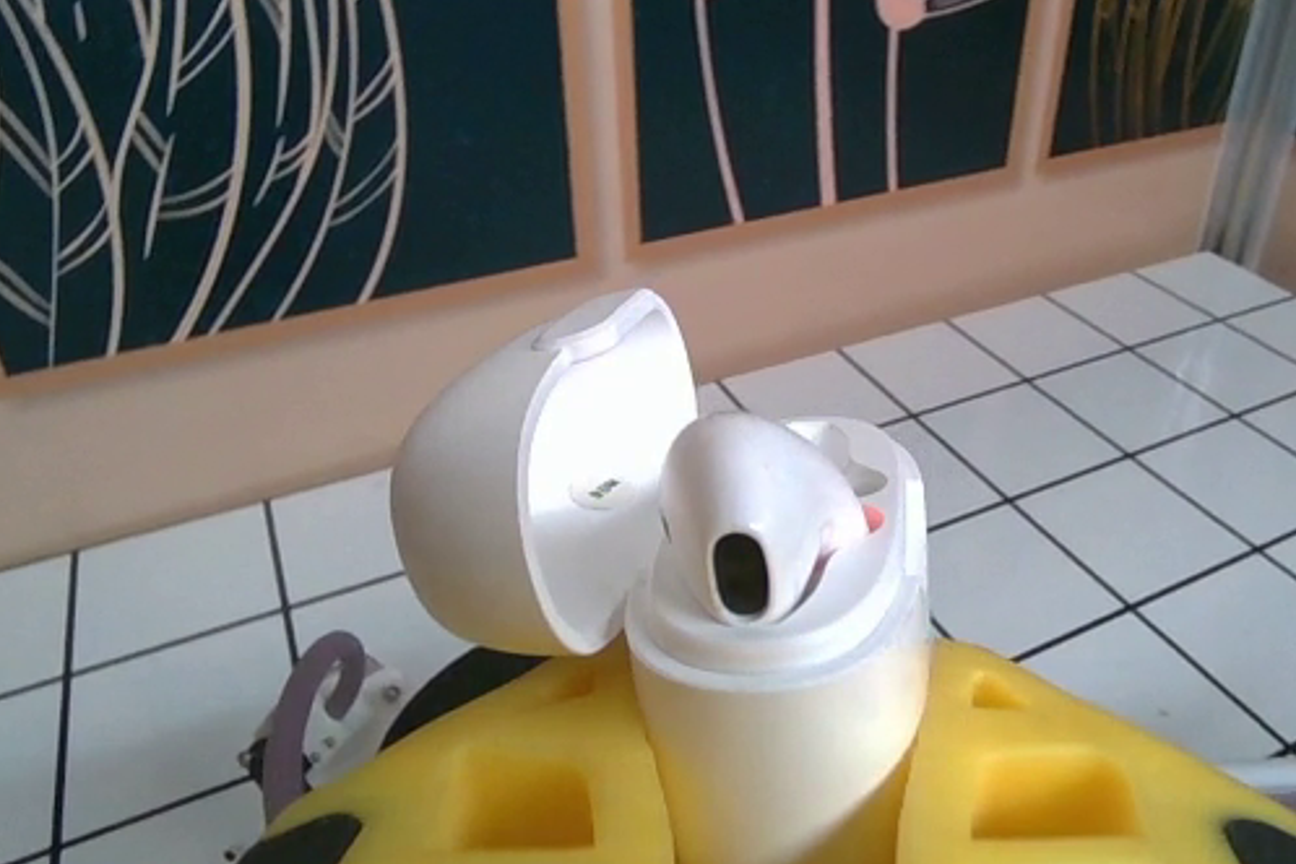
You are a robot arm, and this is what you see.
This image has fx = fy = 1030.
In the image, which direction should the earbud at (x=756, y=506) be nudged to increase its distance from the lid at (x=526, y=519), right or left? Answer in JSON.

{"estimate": "right"}

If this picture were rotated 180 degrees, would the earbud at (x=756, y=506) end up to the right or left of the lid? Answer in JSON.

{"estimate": "left"}

